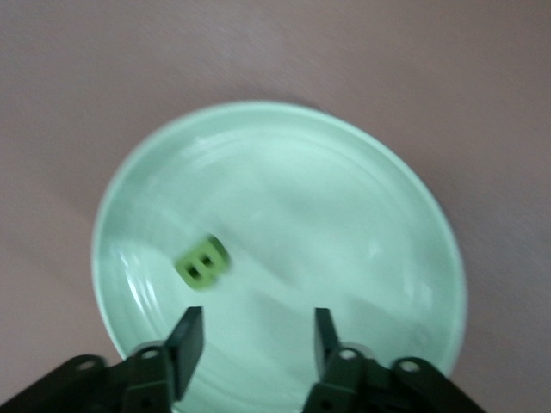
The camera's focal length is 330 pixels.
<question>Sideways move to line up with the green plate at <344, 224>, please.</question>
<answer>Estimate: 4.6 centimetres right.</answer>
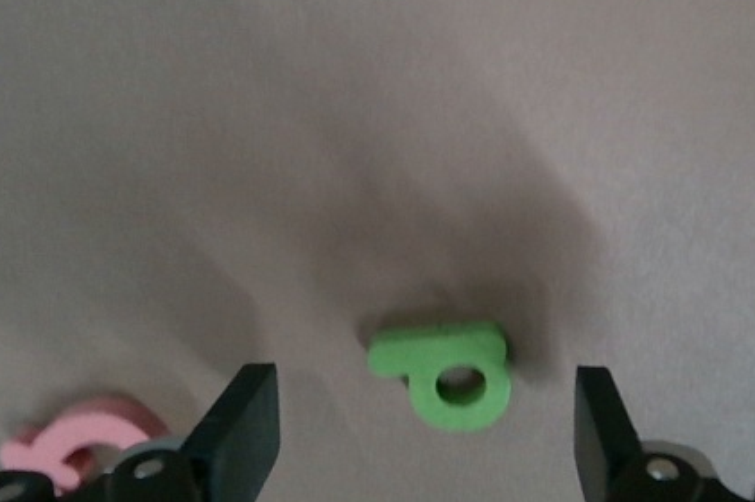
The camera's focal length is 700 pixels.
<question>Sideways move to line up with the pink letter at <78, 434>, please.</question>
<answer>Estimate: 8.0 centimetres left.</answer>
